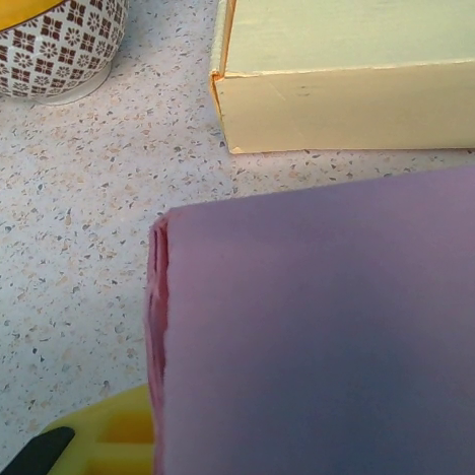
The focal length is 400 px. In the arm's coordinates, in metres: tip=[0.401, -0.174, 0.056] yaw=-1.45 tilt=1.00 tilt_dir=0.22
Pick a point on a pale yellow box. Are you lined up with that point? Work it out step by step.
Pale yellow box: pixel (310, 73)
Where the gripper would land if it went straight down: (221, 388)
Error right in the image ≈ 0.033 m
Error up in the image ≈ 0.111 m
Image right, in the arm's axes = (cos(yaw), sin(yaw)) = (cos(-1.45), sin(-1.45)) = (0.121, -0.993)
Image up, in the arm's axes = (-sin(yaw), cos(yaw)) = (0.993, 0.121)
Move = error right × image right + error up × image up = 0.033 × (0.121, -0.993) + 0.111 × (0.993, 0.121) = (0.114, -0.019) m
Target = tip + move = (0.401, -0.174) + (0.114, -0.019) = (0.515, -0.193) m
Distance to move = √(0.114² + (-0.019)²) = 0.116 m
Lined up (within 0.02 m)? 0.116 ≥ 0.02, so no
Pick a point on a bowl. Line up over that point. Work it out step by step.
Bowl: pixel (50, 60)
Where the gripper would land if it went straight down: (221, 388)
Error right in the image ≈ -0.080 m
Error up in the image ≈ 0.144 m
Image right, in the arm's axes = (cos(yaw), sin(yaw)) = (cos(-1.45), sin(-1.45)) = (0.121, -0.993)
Image up, in the arm's axes = (-sin(yaw), cos(yaw)) = (0.993, 0.121)
Move = error right × image right + error up × image up = -0.080 × (0.121, -0.993) + 0.144 × (0.993, 0.121) = (0.133, 0.097) m
Target = tip + move = (0.401, -0.174) + (0.133, 0.097) = (0.534, -0.077) m
Distance to move = √(0.133² + 0.097²) = 0.165 m
Lined up to begin with (within 0.02 m)? 0.165 ≥ 0.02, so no
